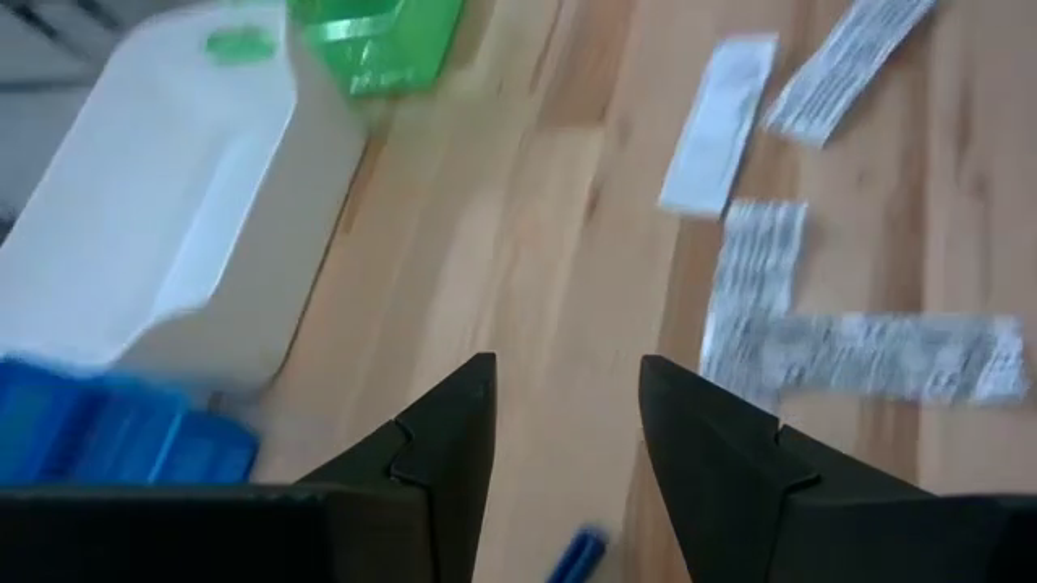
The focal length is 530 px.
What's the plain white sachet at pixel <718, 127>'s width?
1.1 in
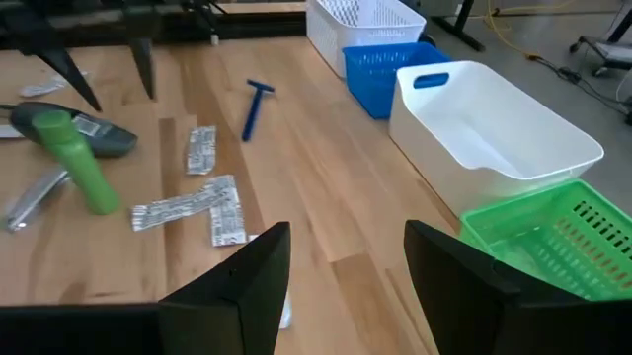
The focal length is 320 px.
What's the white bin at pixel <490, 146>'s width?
7.1 in
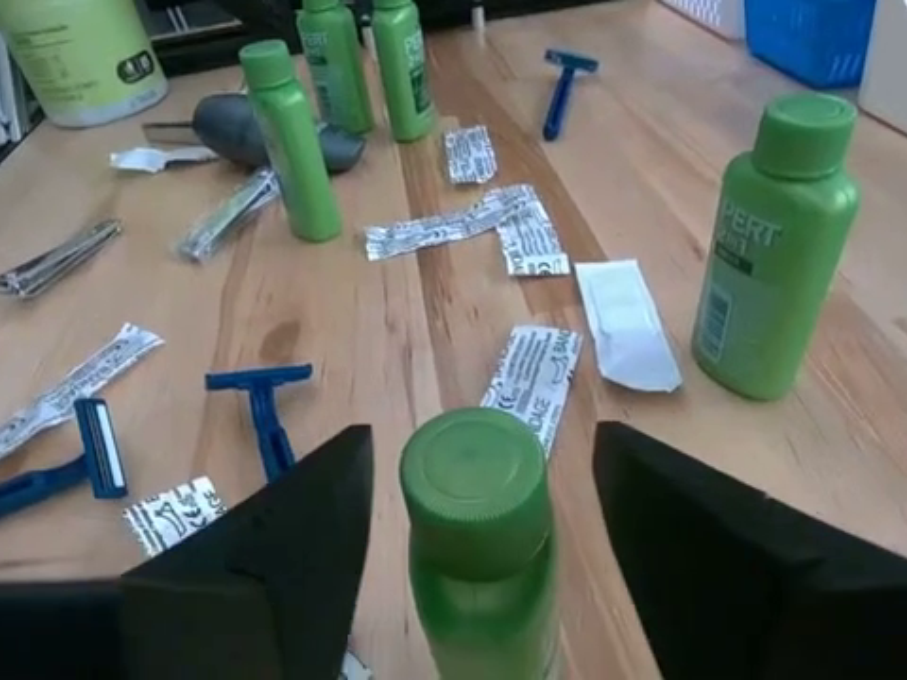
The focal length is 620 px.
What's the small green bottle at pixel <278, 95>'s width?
1.0 in
